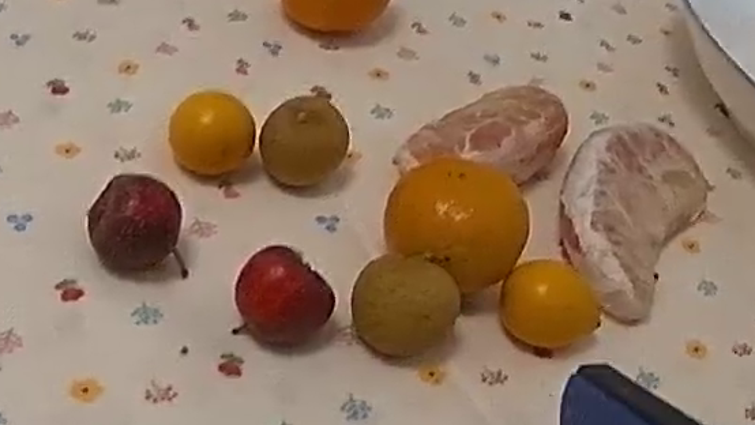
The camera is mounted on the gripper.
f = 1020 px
Question: To keep the green-brown fruit at pixel 406,303 from colliding with the small red fruit at pixel 285,296, which sideways direction in the image should it not be moved, right or left?
Answer: Left

Question: Which side of the frame, left or right, would you cut away to lose the small red fruit at pixel 285,296 while keeping the green-brown fruit at pixel 406,303?
Answer: Left

